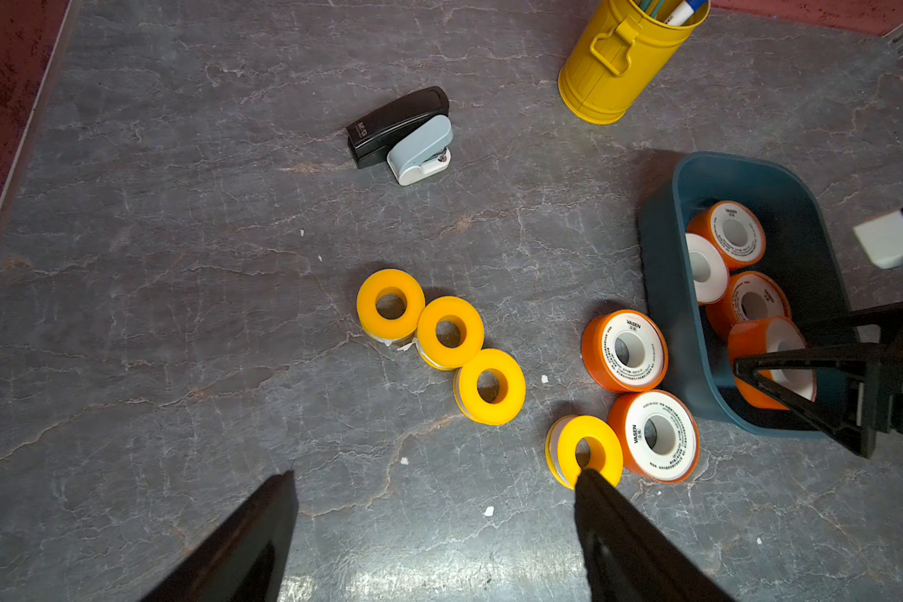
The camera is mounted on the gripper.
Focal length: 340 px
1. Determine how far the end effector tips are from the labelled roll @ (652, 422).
approx. 31.6 cm
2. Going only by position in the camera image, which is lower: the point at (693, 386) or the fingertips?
the fingertips
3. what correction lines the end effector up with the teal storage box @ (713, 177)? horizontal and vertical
right: 29.3 cm, up: 2.9 cm
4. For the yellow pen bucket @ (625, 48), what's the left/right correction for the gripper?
right: 18.3 cm
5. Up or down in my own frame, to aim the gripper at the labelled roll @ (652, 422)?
down
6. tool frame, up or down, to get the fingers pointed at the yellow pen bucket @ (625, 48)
up
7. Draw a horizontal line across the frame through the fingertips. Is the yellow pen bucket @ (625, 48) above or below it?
above
